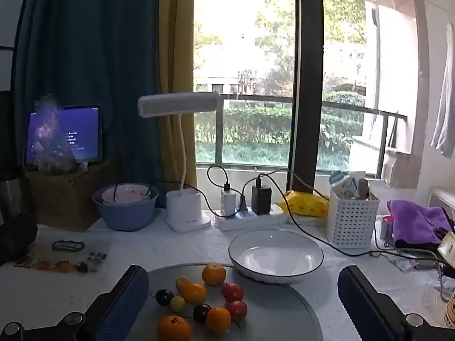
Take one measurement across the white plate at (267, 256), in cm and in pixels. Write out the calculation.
Actual span ~ 17.2 cm
Opposite edges: (229, 255), (323, 258)
Span in the image = sqrt((323 - 229)**2 + (258 - 255)**2) = 94 px
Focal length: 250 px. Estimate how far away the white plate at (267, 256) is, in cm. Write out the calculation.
Distance = focal length * actual span / span in the image = 250 * 17.2 / 94 = 45.7 cm
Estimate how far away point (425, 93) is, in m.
1.634
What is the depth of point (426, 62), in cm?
152.0
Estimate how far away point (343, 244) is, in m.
0.505
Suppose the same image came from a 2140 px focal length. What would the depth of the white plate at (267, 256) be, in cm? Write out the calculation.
Distance = focal length * actual span / span in the image = 2140 * 17.2 / 94 = 391.6 cm
